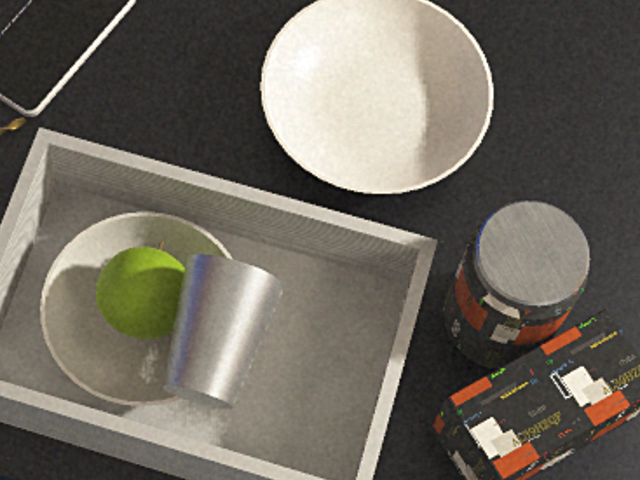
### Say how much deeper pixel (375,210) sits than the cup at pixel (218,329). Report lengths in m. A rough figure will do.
0.16 metres, approximately.

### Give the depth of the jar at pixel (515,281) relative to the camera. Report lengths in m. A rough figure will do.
Roughly 1.01 metres.

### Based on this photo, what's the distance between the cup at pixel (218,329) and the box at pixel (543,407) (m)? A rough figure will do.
Roughly 0.23 metres in a straight line.

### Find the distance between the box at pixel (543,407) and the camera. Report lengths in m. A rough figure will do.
That's 1.03 metres.

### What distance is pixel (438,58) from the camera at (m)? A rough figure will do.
The depth is 1.21 metres.

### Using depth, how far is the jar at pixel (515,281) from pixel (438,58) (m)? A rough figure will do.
approx 0.27 metres

